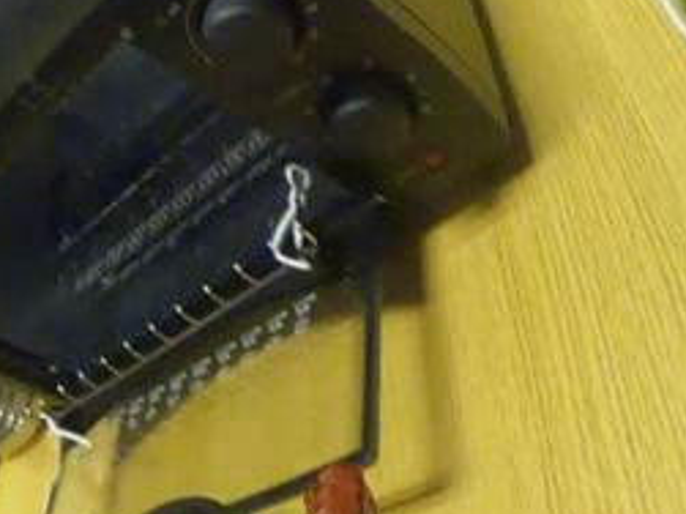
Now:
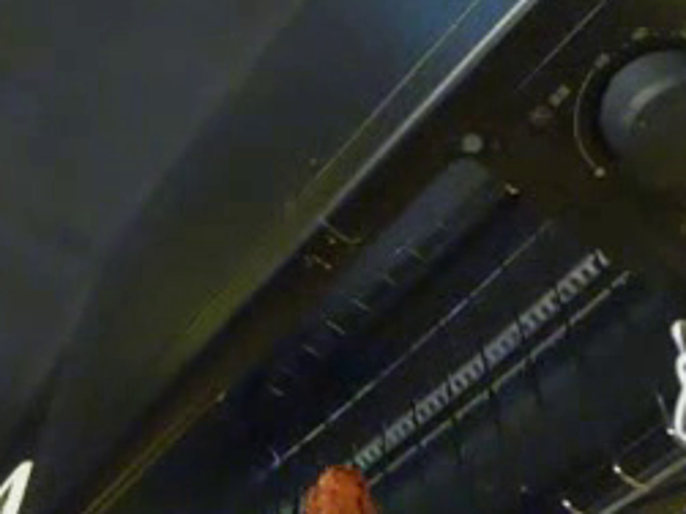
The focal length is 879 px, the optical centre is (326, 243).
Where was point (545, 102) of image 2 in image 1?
[165, 13]
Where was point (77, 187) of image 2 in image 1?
out of view
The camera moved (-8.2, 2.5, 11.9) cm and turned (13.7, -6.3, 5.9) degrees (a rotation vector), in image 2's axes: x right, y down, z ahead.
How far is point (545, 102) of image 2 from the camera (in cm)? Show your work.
Match in image 1: (165, 13)
Lens distortion: too large to triangulate
Depth ≈ 20.3 cm
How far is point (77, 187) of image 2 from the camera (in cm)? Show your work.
Match in image 1: out of view, so can't triangulate
Depth ≈ 65.0 cm
